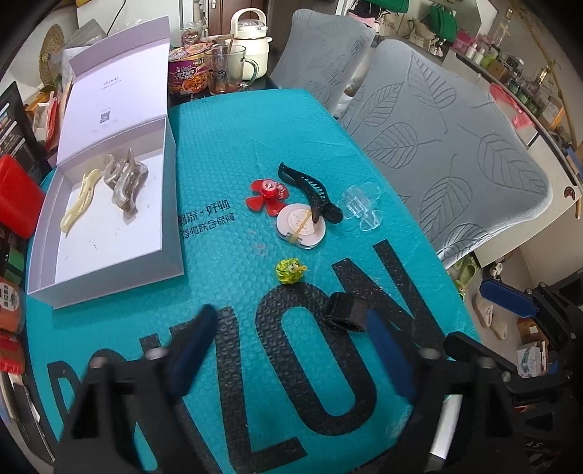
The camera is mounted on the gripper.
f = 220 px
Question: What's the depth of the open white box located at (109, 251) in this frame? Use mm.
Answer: Looks like 208 millimetres.

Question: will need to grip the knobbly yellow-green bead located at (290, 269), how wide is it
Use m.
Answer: About 0.029 metres.

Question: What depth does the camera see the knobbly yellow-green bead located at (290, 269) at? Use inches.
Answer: I'd estimate 8.1 inches.

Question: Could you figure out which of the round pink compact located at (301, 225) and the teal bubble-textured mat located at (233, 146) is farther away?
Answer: The teal bubble-textured mat is farther.

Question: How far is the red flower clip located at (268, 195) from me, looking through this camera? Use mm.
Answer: Estimated at 248 millimetres.

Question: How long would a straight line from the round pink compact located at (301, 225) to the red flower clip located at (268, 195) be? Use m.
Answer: 0.051 metres or so.

